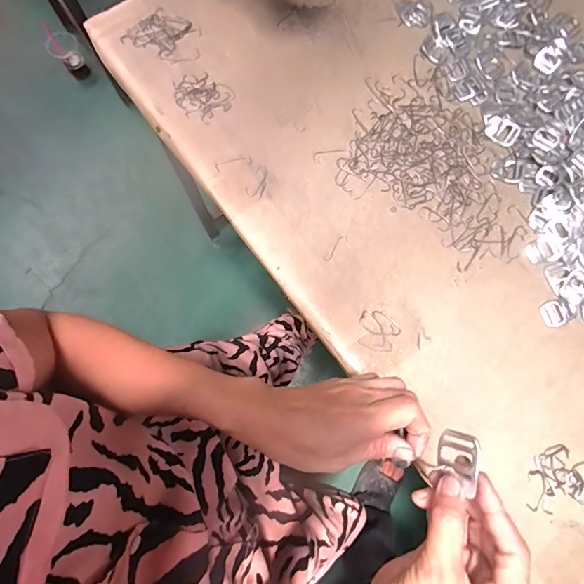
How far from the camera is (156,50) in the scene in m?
0.507

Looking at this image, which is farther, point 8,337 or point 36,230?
point 36,230

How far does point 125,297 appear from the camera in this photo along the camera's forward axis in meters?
1.235

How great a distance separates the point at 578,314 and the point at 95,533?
1.667ft

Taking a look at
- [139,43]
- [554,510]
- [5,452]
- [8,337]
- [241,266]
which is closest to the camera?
[5,452]

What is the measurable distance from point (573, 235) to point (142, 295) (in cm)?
110.6

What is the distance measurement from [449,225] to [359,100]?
0.194 metres

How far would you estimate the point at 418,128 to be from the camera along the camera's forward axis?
49.6 centimetres

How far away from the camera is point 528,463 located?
0.421 metres

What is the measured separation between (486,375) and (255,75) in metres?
0.453

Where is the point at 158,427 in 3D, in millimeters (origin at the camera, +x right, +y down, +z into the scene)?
(-132, 134, 396)

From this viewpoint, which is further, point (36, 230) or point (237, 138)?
point (36, 230)

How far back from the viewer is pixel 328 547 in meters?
0.594

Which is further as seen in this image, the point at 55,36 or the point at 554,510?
the point at 55,36

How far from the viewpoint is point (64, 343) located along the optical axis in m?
0.313

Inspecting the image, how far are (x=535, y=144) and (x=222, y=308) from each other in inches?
34.93

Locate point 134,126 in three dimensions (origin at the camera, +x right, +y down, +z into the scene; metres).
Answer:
(-0.517, -0.542, 1.312)

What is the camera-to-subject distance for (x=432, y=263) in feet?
1.522

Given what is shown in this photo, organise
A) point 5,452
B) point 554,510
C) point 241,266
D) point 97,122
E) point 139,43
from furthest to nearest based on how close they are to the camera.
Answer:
point 97,122 > point 241,266 > point 139,43 > point 554,510 > point 5,452

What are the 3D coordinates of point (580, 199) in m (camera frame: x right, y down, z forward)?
(0.327, -0.105, 0.455)

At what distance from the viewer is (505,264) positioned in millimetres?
466

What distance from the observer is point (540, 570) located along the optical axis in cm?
39.9

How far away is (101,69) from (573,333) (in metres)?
1.541
